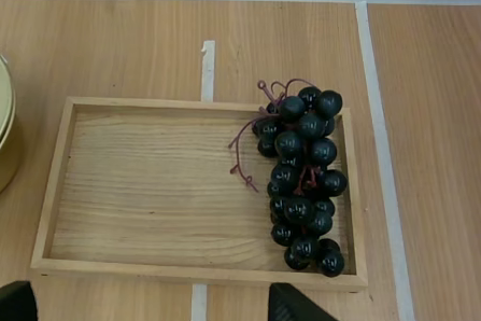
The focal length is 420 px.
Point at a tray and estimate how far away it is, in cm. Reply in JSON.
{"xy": [143, 194], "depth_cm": 36.4}
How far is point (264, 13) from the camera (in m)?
0.451
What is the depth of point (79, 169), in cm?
37.4
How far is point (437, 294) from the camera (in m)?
0.335
